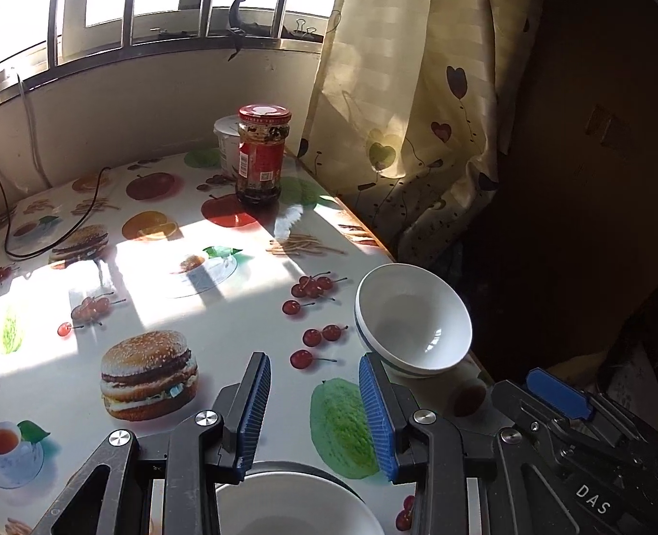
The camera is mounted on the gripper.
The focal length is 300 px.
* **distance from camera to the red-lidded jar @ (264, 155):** 34 centimeters
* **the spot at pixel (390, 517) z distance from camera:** 17 centimeters
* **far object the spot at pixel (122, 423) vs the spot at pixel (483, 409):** The spot at pixel (483, 409)
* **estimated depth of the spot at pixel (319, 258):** 35 centimeters
